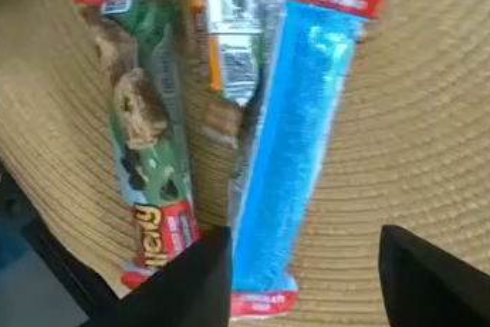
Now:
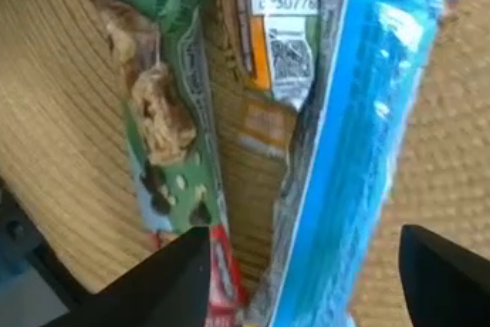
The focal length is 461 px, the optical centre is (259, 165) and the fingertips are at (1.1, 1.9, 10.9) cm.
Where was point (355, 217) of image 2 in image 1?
[290, 194]
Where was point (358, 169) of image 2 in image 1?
[292, 156]
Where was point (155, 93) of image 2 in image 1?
[133, 91]
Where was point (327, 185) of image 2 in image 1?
[267, 168]
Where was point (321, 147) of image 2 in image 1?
[263, 137]
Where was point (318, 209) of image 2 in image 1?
[261, 187]
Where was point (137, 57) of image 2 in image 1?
[119, 63]
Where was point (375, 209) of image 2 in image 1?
[308, 188]
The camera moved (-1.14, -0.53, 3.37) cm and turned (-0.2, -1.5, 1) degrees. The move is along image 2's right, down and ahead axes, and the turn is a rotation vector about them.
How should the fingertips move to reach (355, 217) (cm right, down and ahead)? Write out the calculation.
Match in image 1: (290, 194)
Lens distortion: small
Without the rotation = (290, 194) rotated by (0.2, 1.5, -1) degrees = (303, 192)
Shift in x = 303 - 355 = -52 px
Pixels from centre = 303 - 259 = 44 px
Depth = (focal length * move right - pixels from centre * move ahead) / shift = (461 * (-1.14) - 44 * 3.37) / (-52) = (-525.54 - 148.28) / (-52) = -673.82 / (-52) = 13.0 cm
Right of the camera = (x - centre x) * depth / focal length = (355 - 259) * 13.0 / 461 = 2.7 cm
Down from the camera = (y - centre y) * depth / focal length = (217 - 165) * 13.0 / 461 = 1.5 cm
Offset = (right, down, depth) - fingertips = (2.7, 1.5, 13.0) - (1.1, 1.9, 10.9) = (1.6, -0.4, 2.1) cm
Between the fingers? no
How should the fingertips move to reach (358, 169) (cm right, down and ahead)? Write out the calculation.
Match in image 1: (292, 156)
Lens distortion: small
Without the rotation = (292, 156) rotated by (0.2, 1.5, -1) degrees = (304, 154)
Shift in x = 304 - 358 = -54 px
Pixels from centre = 304 - 259 = 45 px
Depth = (focal length * move right - pixels from centre * move ahead) / shift = (461 * (-1.14) - 45 * 3.37) / (-54) = (-525.54 - 151.65) / (-54) = -677.19 / (-54) = 12.5 cm
Right of the camera = (x - centre x) * depth / focal length = (358 - 259) * 12.5 / 461 = 2.7 cm
Down from the camera = (y - centre y) * depth / focal length = (169 - 165) * 12.5 / 461 = 0.1 cm
Offset = (right, down, depth) - fingertips = (2.7, 0.1, 12.5) - (1.1, 1.9, 10.9) = (1.6, -1.8, 1.6) cm
Between the fingers? no
